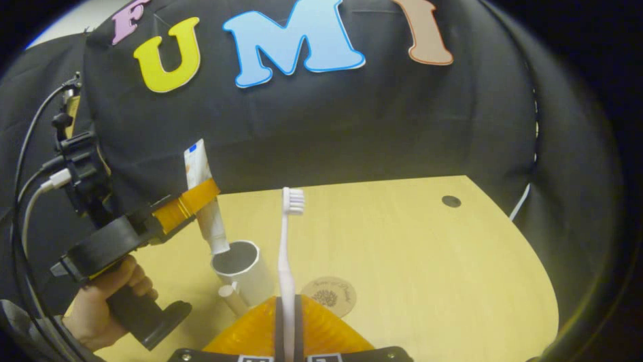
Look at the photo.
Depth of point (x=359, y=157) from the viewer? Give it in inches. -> 23.9 inches
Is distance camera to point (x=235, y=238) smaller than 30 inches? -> yep
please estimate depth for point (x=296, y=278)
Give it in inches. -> 13.1 inches
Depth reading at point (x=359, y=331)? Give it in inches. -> 8.9 inches
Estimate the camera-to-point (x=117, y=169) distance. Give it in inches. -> 24.7 inches
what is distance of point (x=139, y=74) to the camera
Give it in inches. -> 18.8 inches
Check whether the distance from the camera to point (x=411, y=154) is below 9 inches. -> nope
